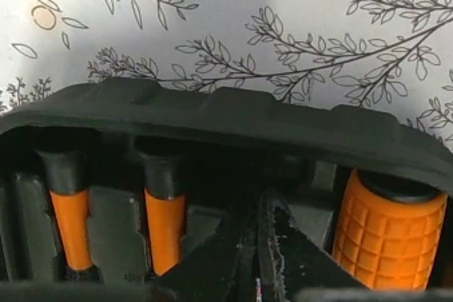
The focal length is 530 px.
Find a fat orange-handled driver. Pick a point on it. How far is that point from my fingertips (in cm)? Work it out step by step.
Where the fingertips would meet: at (260, 198), depth ≈ 14.9 cm
Fat orange-handled driver: at (389, 219), depth ≈ 12.5 cm
Forward = object depth - fingertip depth = 12.5 - 14.9 = -2.4 cm
Right of the fingertips ≈ 3.1 cm
Down from the fingertips ≈ 0.2 cm
Distance = sqrt(forward^2 + right^2 + down^2) = sqrt((-2.4)^2 + 3.1^2 + 0.2^2) = 3.9 cm
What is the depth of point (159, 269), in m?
0.15
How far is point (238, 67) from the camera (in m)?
0.15
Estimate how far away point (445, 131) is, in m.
0.14
